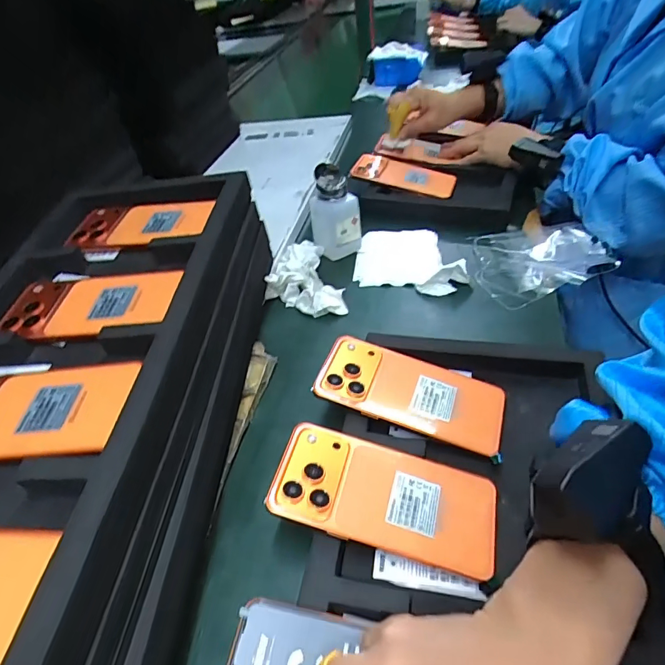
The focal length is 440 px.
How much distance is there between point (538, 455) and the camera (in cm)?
35.2

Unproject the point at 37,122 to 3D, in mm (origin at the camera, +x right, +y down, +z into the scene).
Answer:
(-425, -302, 639)

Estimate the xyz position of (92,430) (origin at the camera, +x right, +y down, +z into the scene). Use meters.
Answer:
(-0.159, 0.065, 0.293)

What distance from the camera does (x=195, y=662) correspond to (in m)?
0.297

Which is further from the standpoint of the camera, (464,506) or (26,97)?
(26,97)

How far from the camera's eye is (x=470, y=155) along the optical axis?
0.659m

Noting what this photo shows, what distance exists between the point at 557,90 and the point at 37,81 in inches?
29.41

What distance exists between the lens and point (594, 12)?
25.59 inches

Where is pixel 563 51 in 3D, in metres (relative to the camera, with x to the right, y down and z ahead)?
(0.339, -0.413, 0.652)

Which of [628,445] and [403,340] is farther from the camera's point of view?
[403,340]

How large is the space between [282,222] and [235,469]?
1.472ft

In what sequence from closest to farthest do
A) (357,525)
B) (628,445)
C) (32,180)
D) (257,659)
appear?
(628,445) < (257,659) < (357,525) < (32,180)

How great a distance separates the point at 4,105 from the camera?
0.620 m

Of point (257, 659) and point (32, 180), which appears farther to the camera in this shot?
point (32, 180)

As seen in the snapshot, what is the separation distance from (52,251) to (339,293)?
30.7 cm

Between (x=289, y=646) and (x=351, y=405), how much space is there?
18.2 cm

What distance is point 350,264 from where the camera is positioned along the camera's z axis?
2.017ft

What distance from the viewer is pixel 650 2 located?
549mm

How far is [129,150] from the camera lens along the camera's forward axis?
0.677 meters

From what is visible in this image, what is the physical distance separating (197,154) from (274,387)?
0.563 m

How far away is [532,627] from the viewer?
0.202m

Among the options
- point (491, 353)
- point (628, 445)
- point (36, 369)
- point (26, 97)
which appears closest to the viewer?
point (628, 445)

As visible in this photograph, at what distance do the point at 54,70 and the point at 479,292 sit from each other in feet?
2.046
